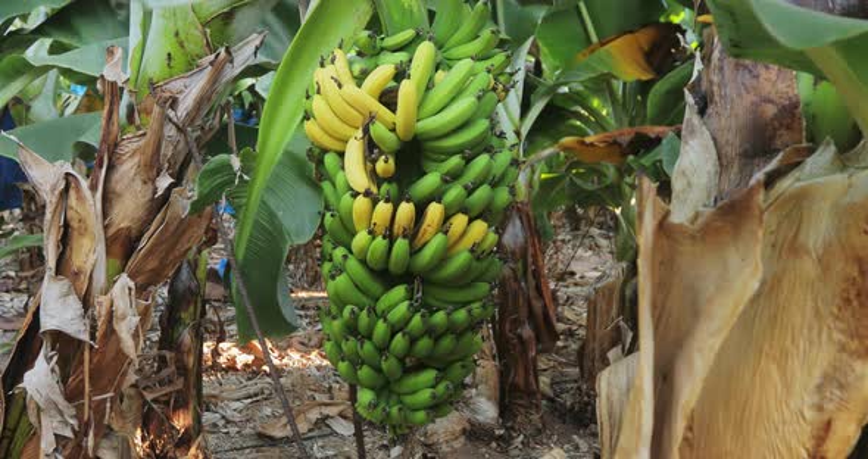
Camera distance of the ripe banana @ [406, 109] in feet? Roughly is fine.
7 feet
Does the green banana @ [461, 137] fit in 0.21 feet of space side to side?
Yes
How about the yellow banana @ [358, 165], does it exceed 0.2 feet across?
No
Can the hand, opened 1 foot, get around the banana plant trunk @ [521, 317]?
Yes
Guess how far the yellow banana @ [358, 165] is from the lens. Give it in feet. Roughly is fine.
7 feet
